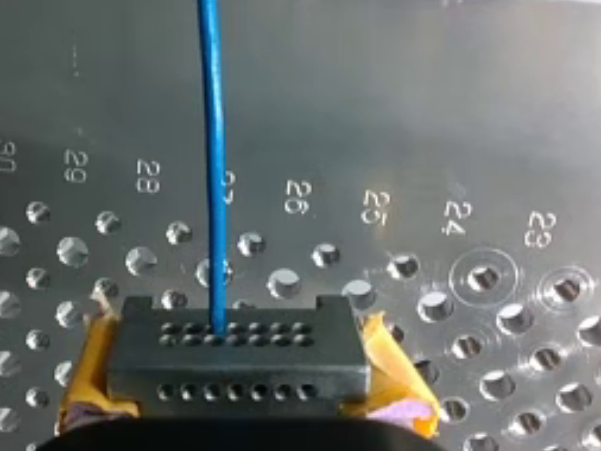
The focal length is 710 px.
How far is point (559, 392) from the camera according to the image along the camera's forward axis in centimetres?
19.9

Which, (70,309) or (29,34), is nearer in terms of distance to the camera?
(29,34)

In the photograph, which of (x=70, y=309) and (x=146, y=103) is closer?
(x=146, y=103)

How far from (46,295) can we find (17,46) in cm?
6.9

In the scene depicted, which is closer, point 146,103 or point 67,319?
point 146,103

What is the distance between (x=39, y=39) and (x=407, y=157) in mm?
97

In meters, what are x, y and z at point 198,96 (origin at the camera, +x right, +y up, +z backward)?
(-0.026, 0.033, -0.178)

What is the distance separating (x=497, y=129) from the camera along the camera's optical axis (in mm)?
177

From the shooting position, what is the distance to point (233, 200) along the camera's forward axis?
0.187 metres

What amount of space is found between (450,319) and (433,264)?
1.6 cm

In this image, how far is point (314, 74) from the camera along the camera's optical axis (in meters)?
0.175

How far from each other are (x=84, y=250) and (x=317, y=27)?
3.41 inches

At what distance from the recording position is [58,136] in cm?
18.4

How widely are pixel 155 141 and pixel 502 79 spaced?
8.5cm

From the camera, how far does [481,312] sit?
0.632 ft

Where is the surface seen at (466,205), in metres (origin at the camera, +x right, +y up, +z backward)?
(0.041, 0.005, -0.184)

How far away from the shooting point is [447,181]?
182 mm

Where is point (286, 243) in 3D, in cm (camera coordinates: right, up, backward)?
(-0.4, -0.5, -19.0)

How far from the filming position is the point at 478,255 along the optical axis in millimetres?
188

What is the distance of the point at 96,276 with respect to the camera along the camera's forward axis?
196 millimetres
